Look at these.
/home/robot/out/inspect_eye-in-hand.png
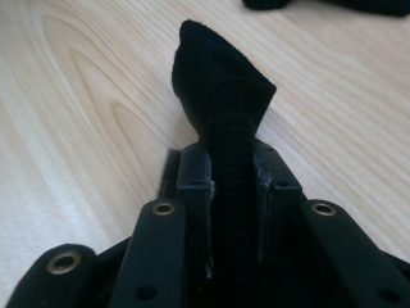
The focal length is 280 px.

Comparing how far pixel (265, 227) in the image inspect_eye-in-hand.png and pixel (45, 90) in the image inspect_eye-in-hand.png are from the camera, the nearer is pixel (265, 227) in the image inspect_eye-in-hand.png.
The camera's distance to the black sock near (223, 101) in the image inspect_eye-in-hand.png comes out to 4 inches.
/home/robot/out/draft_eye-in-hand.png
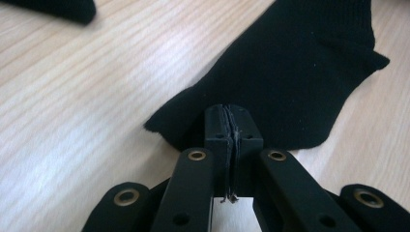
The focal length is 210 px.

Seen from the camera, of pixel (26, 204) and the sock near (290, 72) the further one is the sock near (290, 72).
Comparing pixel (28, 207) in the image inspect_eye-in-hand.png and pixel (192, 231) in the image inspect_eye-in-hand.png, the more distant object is pixel (28, 207) in the image inspect_eye-in-hand.png.
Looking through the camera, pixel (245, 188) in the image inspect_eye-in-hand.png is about 3 inches away.
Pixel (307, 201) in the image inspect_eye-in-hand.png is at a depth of 3 inches.
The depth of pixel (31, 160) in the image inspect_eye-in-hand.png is 5 inches.
